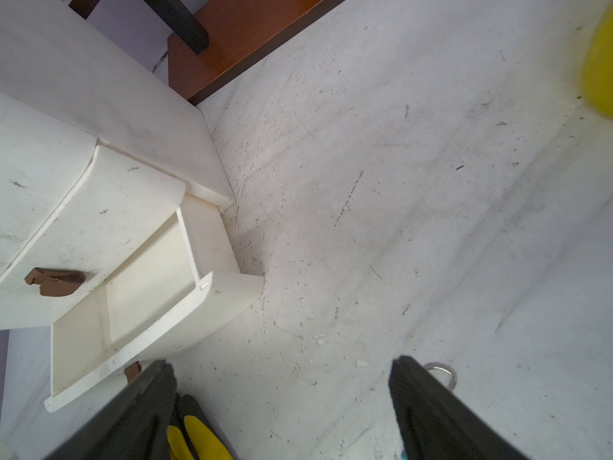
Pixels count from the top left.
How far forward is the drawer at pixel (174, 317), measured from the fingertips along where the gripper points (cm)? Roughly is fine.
Approx. 10 cm.
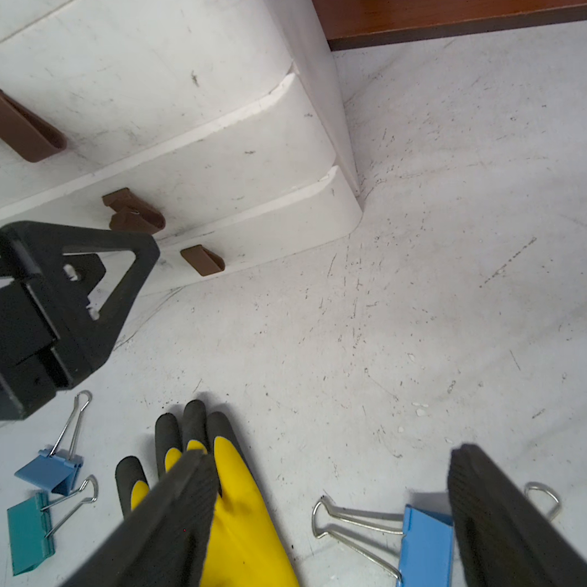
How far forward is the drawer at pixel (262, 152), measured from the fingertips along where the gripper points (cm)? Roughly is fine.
Approx. 17 cm.
